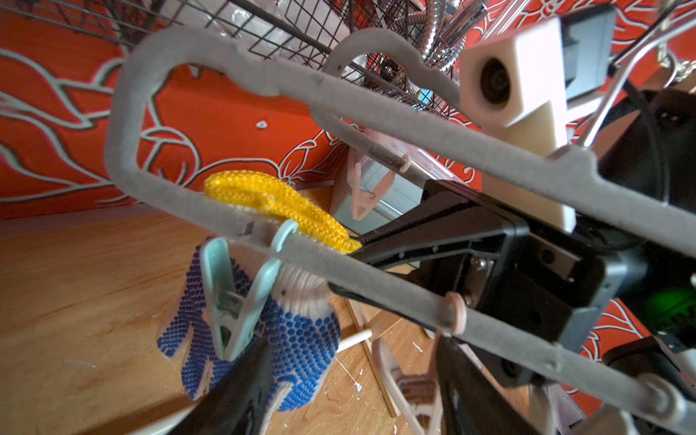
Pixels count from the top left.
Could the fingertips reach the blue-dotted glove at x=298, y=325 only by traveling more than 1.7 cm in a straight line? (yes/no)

Yes

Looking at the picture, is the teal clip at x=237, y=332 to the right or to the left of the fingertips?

left

